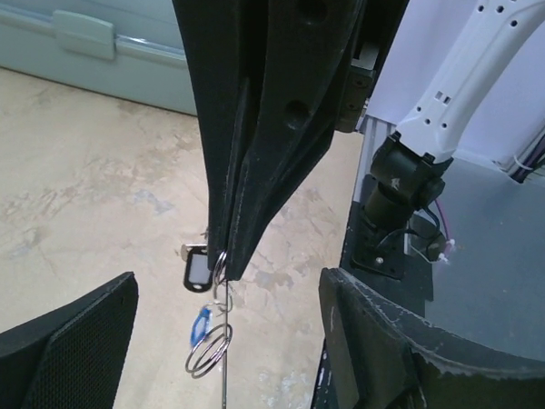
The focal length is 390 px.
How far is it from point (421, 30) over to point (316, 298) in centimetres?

49.9 cm

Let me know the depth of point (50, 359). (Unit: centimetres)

7.6 cm

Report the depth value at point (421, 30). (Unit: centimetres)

67.6 cm

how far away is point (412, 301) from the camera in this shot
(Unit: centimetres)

49.4 cm

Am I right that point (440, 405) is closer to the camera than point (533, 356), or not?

Yes

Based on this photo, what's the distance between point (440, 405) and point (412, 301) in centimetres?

46.7 cm

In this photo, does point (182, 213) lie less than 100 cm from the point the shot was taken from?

Yes

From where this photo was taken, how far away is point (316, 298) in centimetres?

47.3 cm

